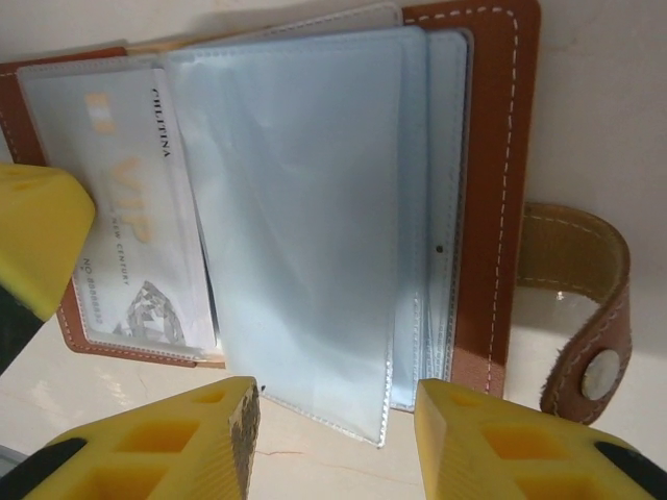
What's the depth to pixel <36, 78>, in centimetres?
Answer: 12.1
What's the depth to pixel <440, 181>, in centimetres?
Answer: 9.2
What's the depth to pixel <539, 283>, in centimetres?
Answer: 9.9
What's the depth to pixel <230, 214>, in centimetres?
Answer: 11.0
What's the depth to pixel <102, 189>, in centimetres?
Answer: 12.7
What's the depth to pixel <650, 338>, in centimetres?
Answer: 9.7
